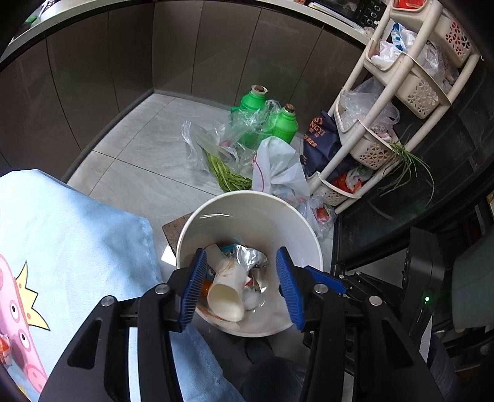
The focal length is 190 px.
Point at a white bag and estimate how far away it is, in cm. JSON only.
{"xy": [278, 167], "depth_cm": 70.1}
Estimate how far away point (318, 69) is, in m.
0.71
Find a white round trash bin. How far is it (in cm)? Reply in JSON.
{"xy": [247, 204], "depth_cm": 28.6}
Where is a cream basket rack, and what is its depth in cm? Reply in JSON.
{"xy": [384, 100], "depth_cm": 34.9}
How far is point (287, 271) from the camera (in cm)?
9.5
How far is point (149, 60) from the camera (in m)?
0.81
